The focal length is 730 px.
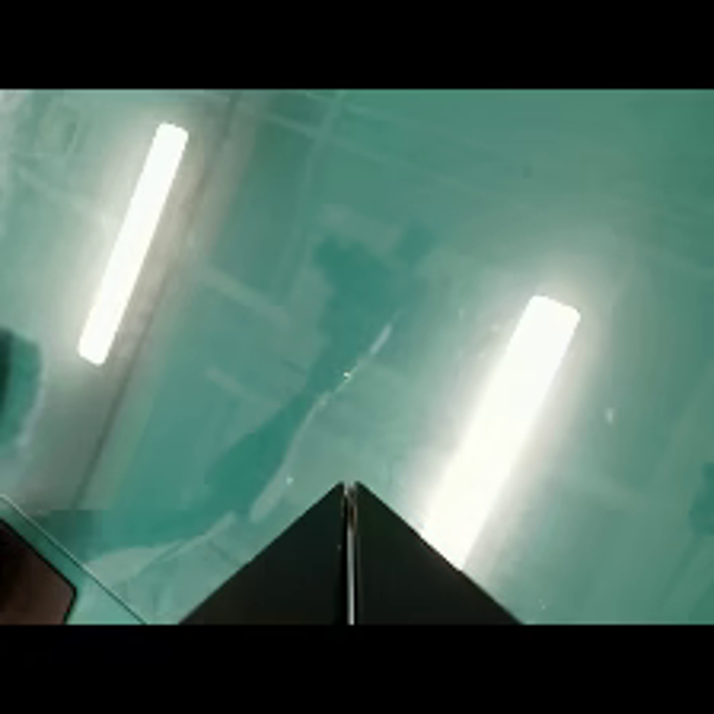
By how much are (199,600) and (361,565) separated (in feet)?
1.671

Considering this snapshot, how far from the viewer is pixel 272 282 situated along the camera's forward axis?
58.8cm

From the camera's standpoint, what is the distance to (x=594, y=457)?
45.4 cm

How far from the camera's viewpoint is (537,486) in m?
0.472

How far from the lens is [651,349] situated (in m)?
0.441

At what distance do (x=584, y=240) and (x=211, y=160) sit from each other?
325 mm

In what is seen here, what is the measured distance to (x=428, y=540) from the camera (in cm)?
50.8

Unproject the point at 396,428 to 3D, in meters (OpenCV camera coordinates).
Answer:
(0.062, 0.023, 0.523)

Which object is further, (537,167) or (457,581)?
(537,167)

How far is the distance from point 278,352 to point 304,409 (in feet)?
0.171

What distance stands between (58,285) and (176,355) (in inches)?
6.89

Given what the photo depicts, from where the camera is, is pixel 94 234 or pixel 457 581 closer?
pixel 457 581

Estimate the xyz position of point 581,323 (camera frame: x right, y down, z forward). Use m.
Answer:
(0.172, -0.046, 0.463)

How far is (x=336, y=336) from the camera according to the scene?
55.4 centimetres

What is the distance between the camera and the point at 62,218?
0.727 meters

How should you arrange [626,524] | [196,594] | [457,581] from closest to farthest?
[457,581], [626,524], [196,594]

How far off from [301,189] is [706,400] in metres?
0.328

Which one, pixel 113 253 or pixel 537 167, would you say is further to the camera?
pixel 113 253

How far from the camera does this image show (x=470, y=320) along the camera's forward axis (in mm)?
500

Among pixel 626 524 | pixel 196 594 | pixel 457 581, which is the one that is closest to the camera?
pixel 457 581

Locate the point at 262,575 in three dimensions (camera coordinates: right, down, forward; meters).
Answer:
(-0.008, 0.029, 0.119)

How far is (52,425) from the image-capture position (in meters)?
0.716

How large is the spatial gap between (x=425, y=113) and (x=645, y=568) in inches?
13.45
